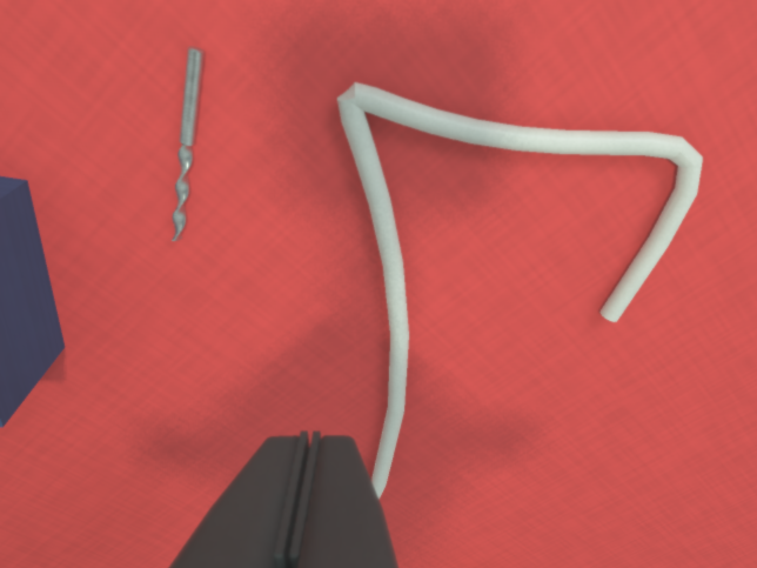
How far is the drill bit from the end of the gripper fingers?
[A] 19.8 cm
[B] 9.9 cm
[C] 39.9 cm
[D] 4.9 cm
B
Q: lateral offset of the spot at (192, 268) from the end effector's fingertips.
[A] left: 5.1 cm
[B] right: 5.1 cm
A
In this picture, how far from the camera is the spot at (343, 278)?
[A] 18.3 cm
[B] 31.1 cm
A
